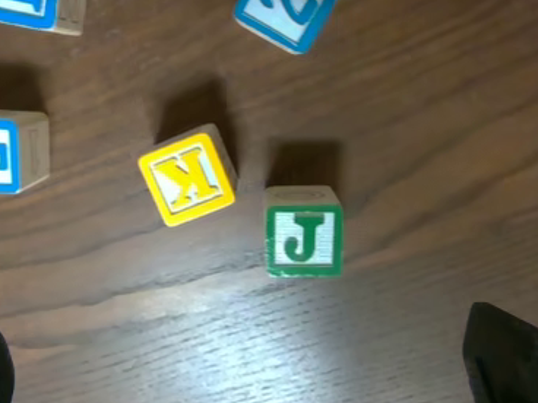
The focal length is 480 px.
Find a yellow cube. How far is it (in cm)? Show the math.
Position in the image: (189, 171)
Endpoints: (151, 192), (228, 160)
Apparent size = √((228 - 151)² + (192 - 160)²) = 83 px
Actual size ≈ 3.3 cm
Distance = focal length · actual size / apparent size = 480 · 3.3 / 83 = 19.1 cm
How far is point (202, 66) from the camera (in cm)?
20.3
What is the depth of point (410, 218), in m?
0.212
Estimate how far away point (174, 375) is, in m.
0.241
